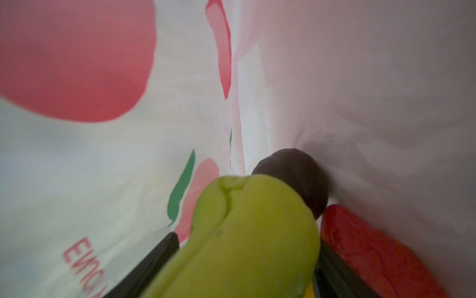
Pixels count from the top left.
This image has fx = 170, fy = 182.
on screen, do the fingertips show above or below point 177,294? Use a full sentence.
In the 2D image, the fingertips are above point 177,294.
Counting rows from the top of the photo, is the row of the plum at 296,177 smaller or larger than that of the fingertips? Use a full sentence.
The row number is smaller for the plum at 296,177.
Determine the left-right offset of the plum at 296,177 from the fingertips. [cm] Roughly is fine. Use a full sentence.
Lining my fingers up with the plum at 296,177 takes a sideways move of 4 centimeters right.
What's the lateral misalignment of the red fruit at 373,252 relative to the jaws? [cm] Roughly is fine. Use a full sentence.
Compared with the fingertips, the red fruit at 373,252 sits off to the side by 7 centimeters right.
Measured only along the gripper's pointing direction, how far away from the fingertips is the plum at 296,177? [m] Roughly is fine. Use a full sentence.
Counting only the direction the gripper points, the plum at 296,177 is ahead of the jaw tips by 0.03 meters.
